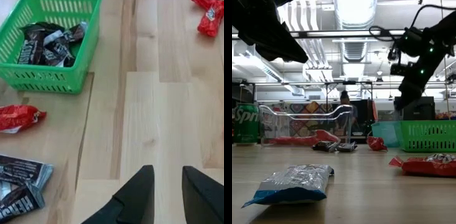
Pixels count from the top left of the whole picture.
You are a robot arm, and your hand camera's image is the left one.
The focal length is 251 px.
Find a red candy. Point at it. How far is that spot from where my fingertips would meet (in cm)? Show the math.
Where the fingertips would meet: pixel (168, 176), depth ≈ 11.0 cm
Red candy: pixel (3, 117), depth ≈ 28.0 cm
Ahead = object depth − fingertip depth = 28.0 − 11.0 = 17.0 cm
Right of the fingertips ≈ -17.0 cm
Down from the fingertips ≈ -3.7 cm
Straight-line distance = √(ahead² + right² + down²) = √(17.0² + (-17.0)² + (-3.7)²) = 24.3 cm
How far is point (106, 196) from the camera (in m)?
0.25
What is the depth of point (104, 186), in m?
0.25
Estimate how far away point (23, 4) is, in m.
0.34
